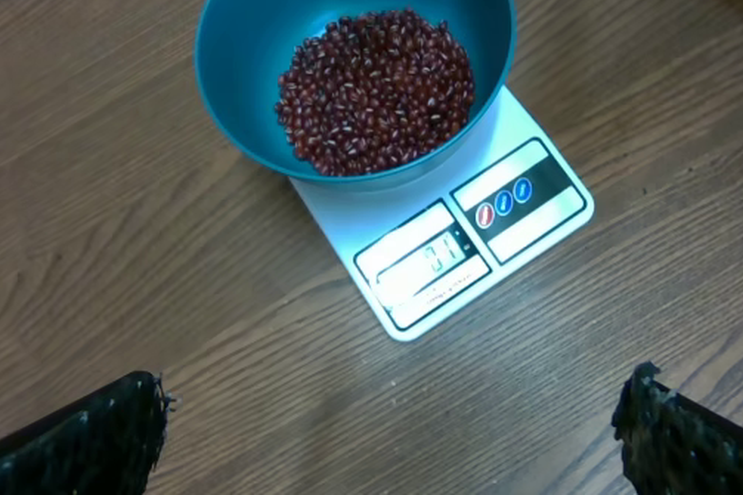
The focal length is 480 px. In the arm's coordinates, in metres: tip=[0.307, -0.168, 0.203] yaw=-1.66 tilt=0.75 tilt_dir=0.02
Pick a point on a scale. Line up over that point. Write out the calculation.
Scale: at (344, 216)
Where the gripper would land: (429, 383)
Gap right in the picture ~ -0.052 m
Gap up in the picture ~ 0.102 m
Picture right, in the arm's axes = (cos(yaw), sin(yaw)) = (cos(-1.66), sin(-1.66)) = (-0.089, -0.996)
Picture up, in the arm's axes = (-sin(yaw), cos(yaw)) = (0.996, -0.089)
Move = gap right * picture right + gap up * picture up = -0.052 * (-0.089, -0.996) + 0.102 * (0.996, -0.089) = (0.106, 0.043) m
Target = tip + move = (0.307, -0.168) + (0.106, 0.043) = (0.413, -0.125) m
Length of the move = sqrt(0.106**2 + 0.043**2) = 0.114 m
Already lined up (within 0.02 m)? 0.114 >= 0.02, so no
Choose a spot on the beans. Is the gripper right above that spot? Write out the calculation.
Beans: at (372, 89)
Where the gripper would land: (429, 383)
Gap right in the picture ~ -0.030 m
Gap up in the picture ~ 0.170 m
Picture right, in the arm's axes = (cos(yaw), sin(yaw)) = (cos(-1.66), sin(-1.66)) = (-0.089, -0.996)
Picture up, in the arm's axes = (-sin(yaw), cos(yaw)) = (0.996, -0.089)
Move = gap right * picture right + gap up * picture up = -0.030 * (-0.089, -0.996) + 0.170 * (0.996, -0.089) = (0.172, 0.015) m
Target = tip + move = (0.307, -0.168) + (0.172, 0.015) = (0.479, -0.153) m
Length of the move = sqrt(0.172**2 + 0.015**2) = 0.173 m
Lined up (within 0.02 m)? 0.173 >= 0.02, so no
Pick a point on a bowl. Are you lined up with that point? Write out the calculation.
Bowl: at (232, 111)
Where the gripper would land: (429, 383)
Gap right in the picture ~ -0.105 m
Gap up in the picture ~ 0.143 m
Picture right, in the arm's axes = (cos(yaw), sin(yaw)) = (cos(-1.66), sin(-1.66)) = (-0.089, -0.996)
Picture up, in the arm's axes = (-sin(yaw), cos(yaw)) = (0.996, -0.089)
Move = gap right * picture right + gap up * picture up = -0.105 * (-0.089, -0.996) + 0.143 * (0.996, -0.089) = (0.152, 0.092) m
Target = tip + move = (0.307, -0.168) + (0.152, 0.092) = (0.459, -0.076) m
Length of the move = sqrt(0.152**2 + 0.092**2) = 0.178 m
Lined up (within 0.02 m)? 0.178 >= 0.02, so no
